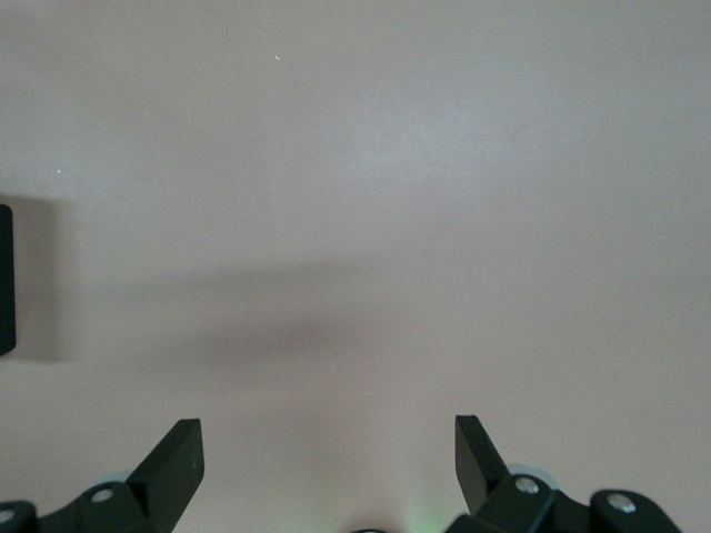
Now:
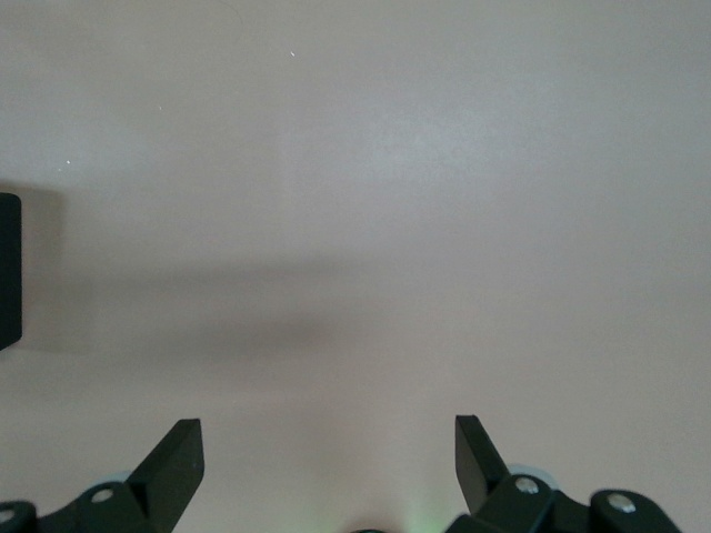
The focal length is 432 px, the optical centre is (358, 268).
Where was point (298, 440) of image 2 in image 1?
[294, 442]
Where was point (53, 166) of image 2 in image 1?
[44, 175]
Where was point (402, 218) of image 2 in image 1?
[391, 217]
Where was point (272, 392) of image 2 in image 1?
[267, 395]
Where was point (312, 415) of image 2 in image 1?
[308, 417]
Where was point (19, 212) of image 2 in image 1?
[10, 222]
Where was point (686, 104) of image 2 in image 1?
[670, 97]
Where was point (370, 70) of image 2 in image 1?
[355, 71]
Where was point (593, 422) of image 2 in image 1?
[589, 416]
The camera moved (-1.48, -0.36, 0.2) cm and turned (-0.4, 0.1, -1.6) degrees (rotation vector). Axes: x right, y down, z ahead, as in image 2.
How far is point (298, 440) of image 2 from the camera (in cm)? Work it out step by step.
Same point in image 1: (294, 442)
Lens distortion: small
Corrected for the turn = (294, 442) rotated by (0.4, -0.1, 1.6) degrees = (289, 437)
Parallax in x = 289 − 298 = -9 px, too small to triangulate
Depth ≈ 67.4 cm
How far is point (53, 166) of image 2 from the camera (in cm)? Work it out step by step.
Same point in image 1: (44, 175)
Lens distortion: small
Corrected for the turn = (44, 175) rotated by (0.4, -0.1, 1.6) degrees = (45, 163)
Parallax in x = 45 − 53 = -8 px, too small to triangulate
Depth ≈ 61.1 cm
